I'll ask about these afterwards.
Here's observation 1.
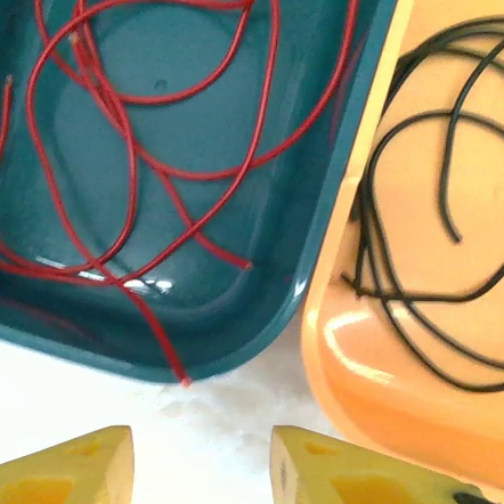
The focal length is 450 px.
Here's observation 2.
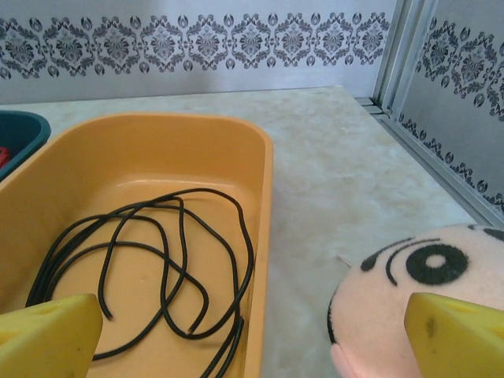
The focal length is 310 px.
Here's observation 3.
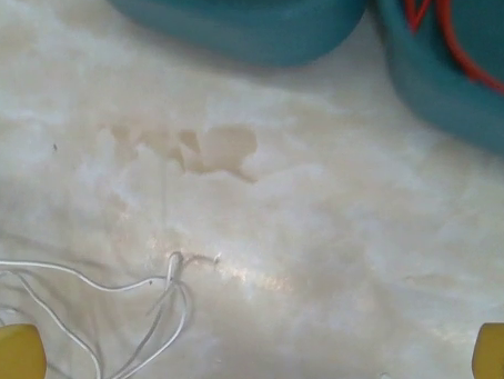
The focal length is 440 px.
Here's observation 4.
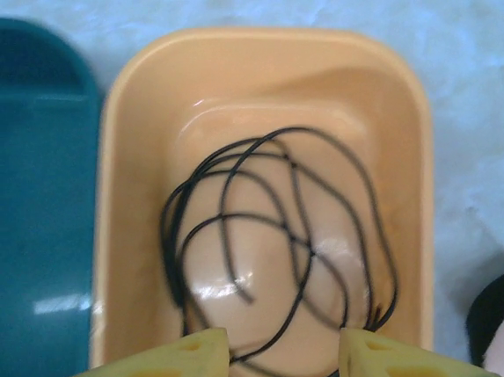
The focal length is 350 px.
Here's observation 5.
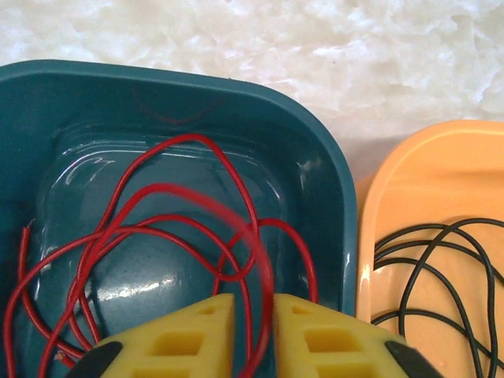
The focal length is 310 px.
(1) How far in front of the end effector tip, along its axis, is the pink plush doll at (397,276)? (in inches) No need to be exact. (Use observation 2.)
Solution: Looks like 1 inch.
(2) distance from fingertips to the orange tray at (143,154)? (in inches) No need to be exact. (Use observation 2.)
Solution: About 8 inches straight-line.
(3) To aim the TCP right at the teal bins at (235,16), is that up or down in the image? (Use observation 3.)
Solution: Go up.
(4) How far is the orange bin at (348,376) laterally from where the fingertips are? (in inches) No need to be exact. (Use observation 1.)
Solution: Something like 3 inches right.
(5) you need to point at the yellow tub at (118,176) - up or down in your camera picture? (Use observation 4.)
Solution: Go up.
